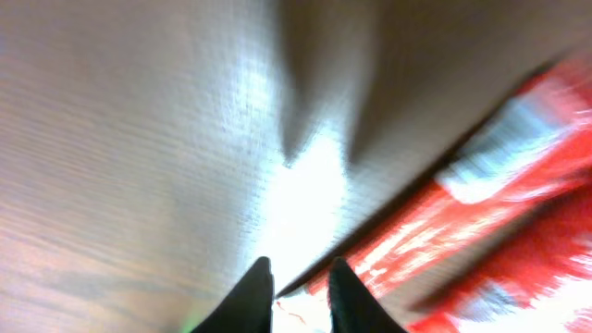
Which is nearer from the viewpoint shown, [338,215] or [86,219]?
[338,215]

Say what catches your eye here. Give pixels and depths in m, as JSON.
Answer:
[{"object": "packet", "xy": [444, 213], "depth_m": 0.111}]

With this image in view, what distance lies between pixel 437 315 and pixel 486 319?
0.080 feet

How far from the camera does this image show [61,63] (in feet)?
0.312

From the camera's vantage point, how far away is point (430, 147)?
0.098m

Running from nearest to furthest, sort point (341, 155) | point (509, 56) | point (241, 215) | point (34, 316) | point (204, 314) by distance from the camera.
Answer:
point (509, 56) → point (341, 155) → point (241, 215) → point (204, 314) → point (34, 316)

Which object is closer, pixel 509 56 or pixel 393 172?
pixel 509 56

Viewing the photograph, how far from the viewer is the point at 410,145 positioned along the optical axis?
9.9 centimetres

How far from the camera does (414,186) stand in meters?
0.109

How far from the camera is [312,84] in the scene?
0.296ft

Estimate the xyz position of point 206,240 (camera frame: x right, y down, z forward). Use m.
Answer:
(-0.043, 0.035, 0.141)

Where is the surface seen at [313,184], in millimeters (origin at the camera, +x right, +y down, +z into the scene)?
(6, 7, 113)

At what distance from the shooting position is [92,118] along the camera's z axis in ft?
0.350

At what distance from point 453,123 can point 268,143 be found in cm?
6.0

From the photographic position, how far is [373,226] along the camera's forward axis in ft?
0.404

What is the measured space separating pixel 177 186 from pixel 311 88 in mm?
69

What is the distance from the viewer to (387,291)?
14.9 centimetres
